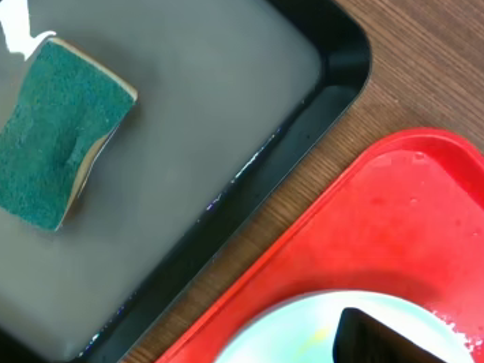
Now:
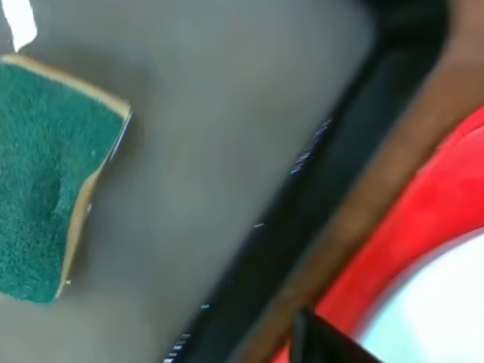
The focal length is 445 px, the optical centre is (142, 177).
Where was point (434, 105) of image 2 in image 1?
[356, 131]
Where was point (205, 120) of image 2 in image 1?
[190, 113]
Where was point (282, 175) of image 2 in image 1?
[241, 164]
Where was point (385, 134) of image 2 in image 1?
[315, 141]
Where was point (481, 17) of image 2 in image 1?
[396, 74]
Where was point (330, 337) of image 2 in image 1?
on the gripper
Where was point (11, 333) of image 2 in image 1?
[9, 258]
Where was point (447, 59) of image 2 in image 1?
[370, 99]
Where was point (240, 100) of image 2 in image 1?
[219, 103]
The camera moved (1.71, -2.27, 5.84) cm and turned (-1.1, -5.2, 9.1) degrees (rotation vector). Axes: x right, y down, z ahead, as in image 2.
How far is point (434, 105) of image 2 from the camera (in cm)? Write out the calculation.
Same point in image 1: (356, 131)
Lens distortion: small
Without the rotation = (356, 131) rotated by (1.1, 5.2, -9.1) degrees = (397, 82)
Parallax in x = 397 - 434 = -37 px
Pixels from centre = 397 - 142 = 255 px
Depth = (focal length * move right - pixels from centre * move ahead) / parallax = (445 * 1.71 - 255 * 5.84) / (-37) = (760.95 - 1489.2) / (-37) = -728.25 / (-37) = 19.7 cm
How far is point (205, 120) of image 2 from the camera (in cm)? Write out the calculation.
Same point in image 1: (190, 113)
Lens distortion: small
Without the rotation = (190, 113) rotated by (1.1, 5.2, -9.1) degrees = (220, 93)
Parallax in y = 93 - 120 = -27 px
Pixels from centre = 93 - 177 = -84 px
Depth = (focal length * move down - pixels from centre * move ahead) / parallax = (445 * (-2.27) - (-84) * 5.84) / (-27) = (-1010.15 - (-490.56)) / (-27) = -519.59 / (-27) = 19.2 cm
